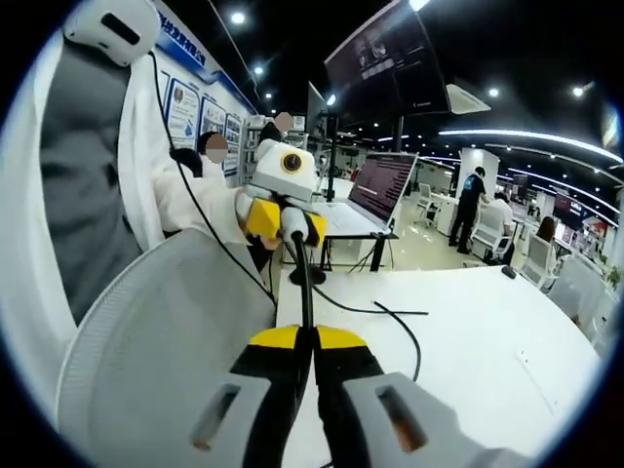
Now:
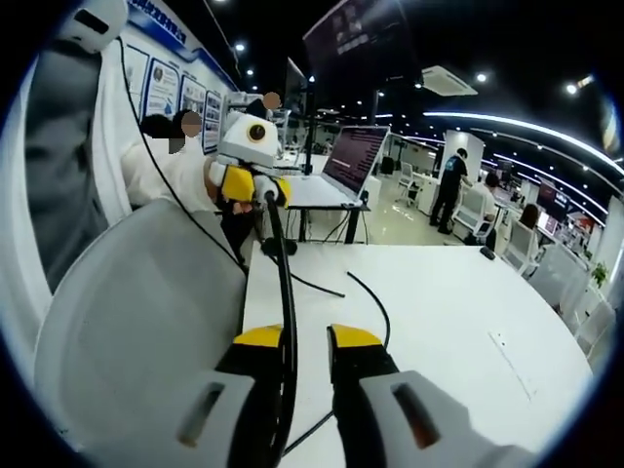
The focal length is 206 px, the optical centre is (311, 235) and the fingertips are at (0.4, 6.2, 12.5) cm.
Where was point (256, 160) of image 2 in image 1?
[291, 192]
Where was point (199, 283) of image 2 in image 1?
[232, 315]
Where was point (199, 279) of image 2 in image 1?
[232, 311]
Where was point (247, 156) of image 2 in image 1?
[281, 188]
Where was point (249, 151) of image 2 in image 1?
[283, 183]
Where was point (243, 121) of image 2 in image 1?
[276, 150]
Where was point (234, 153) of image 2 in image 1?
[267, 185]
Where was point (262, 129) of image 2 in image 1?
[298, 159]
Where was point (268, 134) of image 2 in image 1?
[304, 164]
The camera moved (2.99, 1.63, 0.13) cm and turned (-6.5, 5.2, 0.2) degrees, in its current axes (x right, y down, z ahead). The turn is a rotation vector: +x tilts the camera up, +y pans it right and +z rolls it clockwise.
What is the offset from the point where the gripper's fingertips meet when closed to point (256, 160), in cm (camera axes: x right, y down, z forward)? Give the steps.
In image 1: (291, 192)
Lens distortion: too large to triangulate
Depth by eye ≈ 23.7 cm
Right of the camera ≈ -6.8 cm
Down from the camera ≈ -9.3 cm
From the fingertips = (right, down, depth) - fingertips = (-6.8, -9.3, 23.7) - (0.4, 6.2, 12.5) = (-7.2, -15.5, 11.2) cm
Between the fingers? no
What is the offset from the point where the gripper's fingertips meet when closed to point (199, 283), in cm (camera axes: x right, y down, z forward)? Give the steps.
In image 1: (232, 315)
Lens distortion: too large to triangulate
Depth by eye ≈ 29.0 cm
Right of the camera ≈ -18.1 cm
Down from the camera ≈ 7.7 cm
From the fingertips = (right, down, depth) - fingertips = (-18.1, 7.7, 29.0) - (0.4, 6.2, 12.5) = (-18.5, 1.5, 16.5) cm
Between the fingers? no
